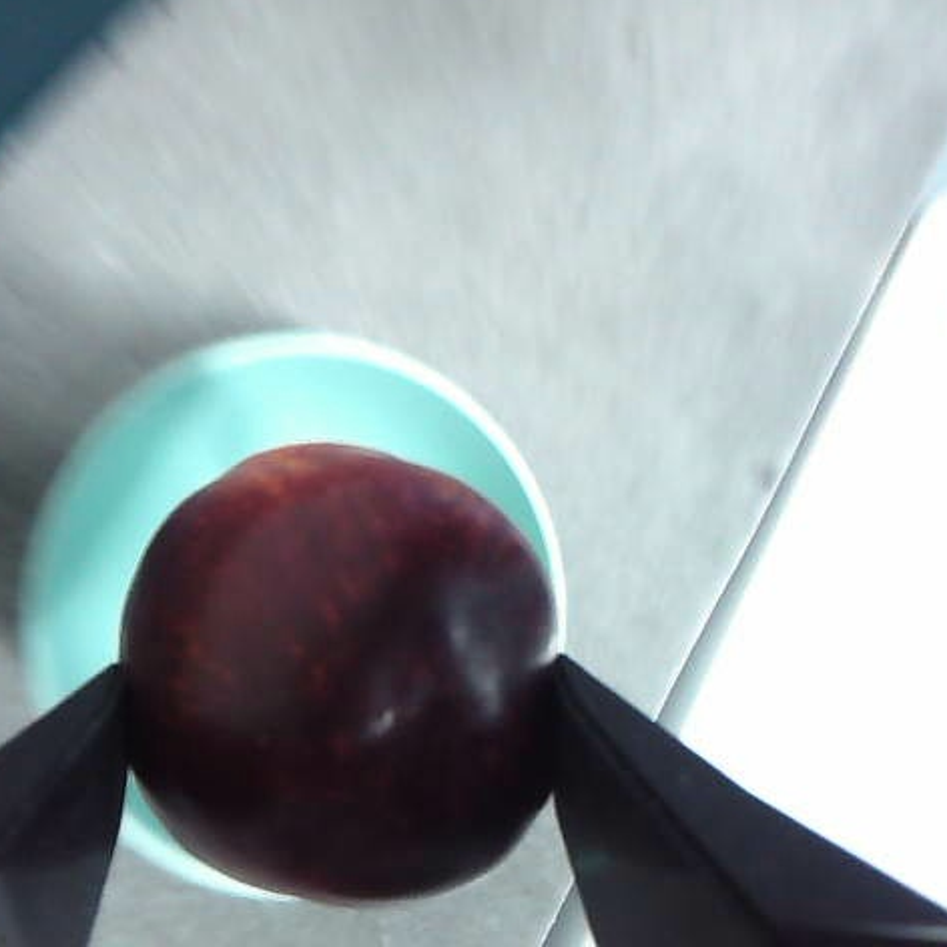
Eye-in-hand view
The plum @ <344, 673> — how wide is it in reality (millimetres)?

50 millimetres, roughly.

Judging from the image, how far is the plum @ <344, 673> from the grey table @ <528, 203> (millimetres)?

About 239 millimetres, straight-line.

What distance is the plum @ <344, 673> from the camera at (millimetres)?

I'd say 97 millimetres.

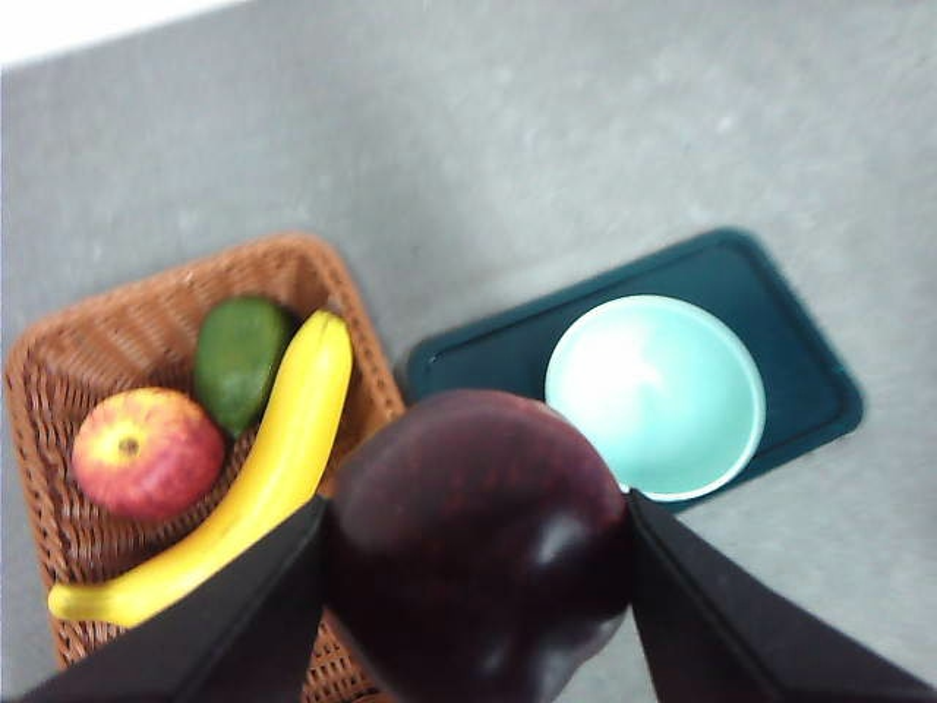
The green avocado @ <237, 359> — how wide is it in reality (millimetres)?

47 millimetres, roughly.

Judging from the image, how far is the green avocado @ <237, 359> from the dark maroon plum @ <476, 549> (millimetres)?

About 311 millimetres, straight-line.

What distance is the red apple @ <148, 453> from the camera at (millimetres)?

I'd say 343 millimetres.

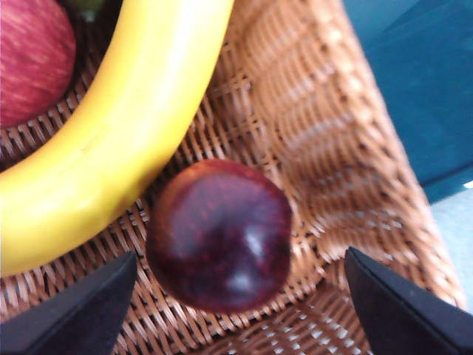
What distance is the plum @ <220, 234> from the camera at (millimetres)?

I'd say 114 millimetres.

